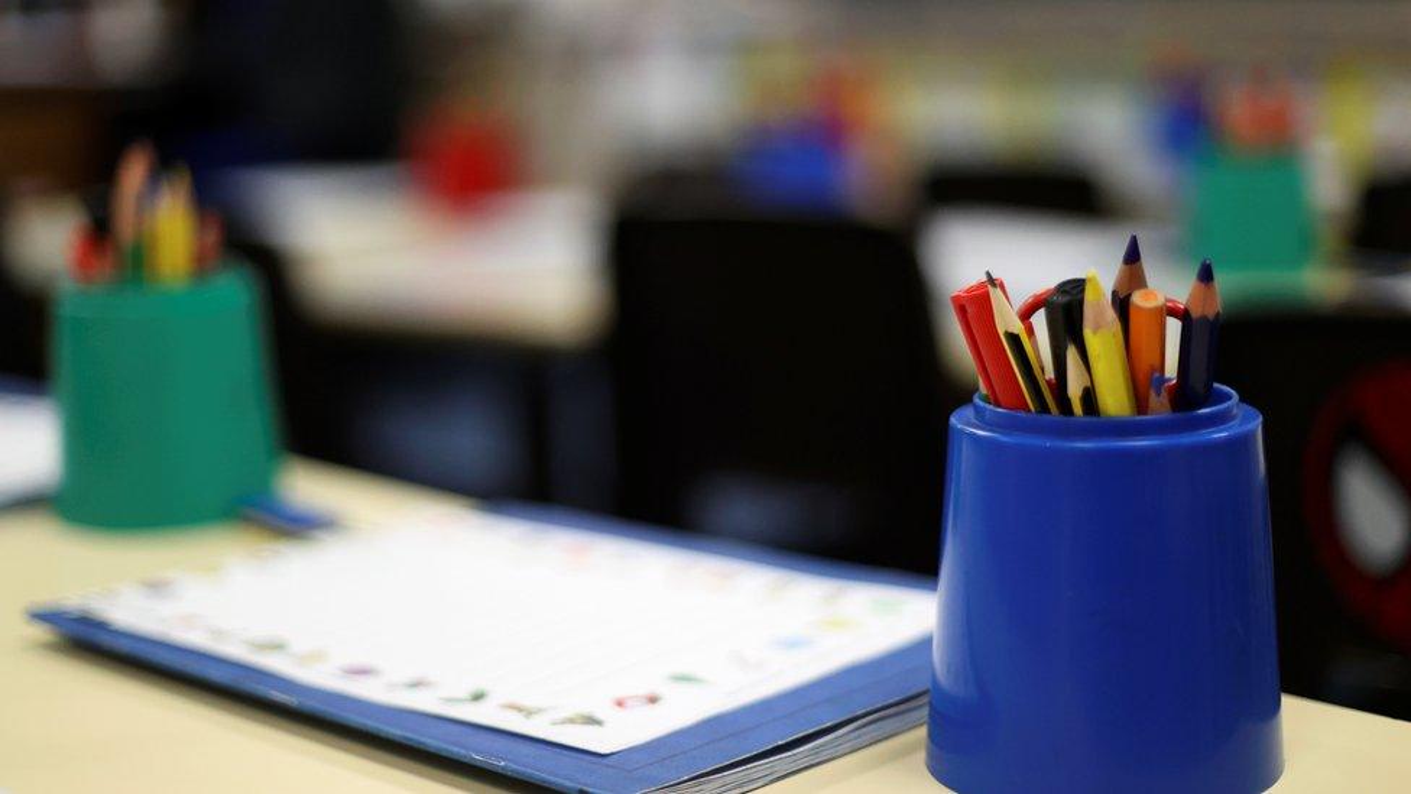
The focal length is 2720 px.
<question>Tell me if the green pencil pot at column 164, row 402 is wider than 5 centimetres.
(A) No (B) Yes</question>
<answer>B</answer>
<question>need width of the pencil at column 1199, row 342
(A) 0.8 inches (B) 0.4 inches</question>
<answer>B</answer>
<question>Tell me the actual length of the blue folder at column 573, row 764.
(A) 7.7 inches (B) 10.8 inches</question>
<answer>B</answer>
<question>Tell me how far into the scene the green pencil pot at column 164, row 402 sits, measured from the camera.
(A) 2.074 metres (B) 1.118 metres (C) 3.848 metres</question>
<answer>B</answer>
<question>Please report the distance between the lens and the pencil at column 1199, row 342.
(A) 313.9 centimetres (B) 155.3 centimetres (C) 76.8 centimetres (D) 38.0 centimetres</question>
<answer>C</answer>
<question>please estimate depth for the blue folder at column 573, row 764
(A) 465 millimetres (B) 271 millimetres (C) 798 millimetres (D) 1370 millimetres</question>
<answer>C</answer>
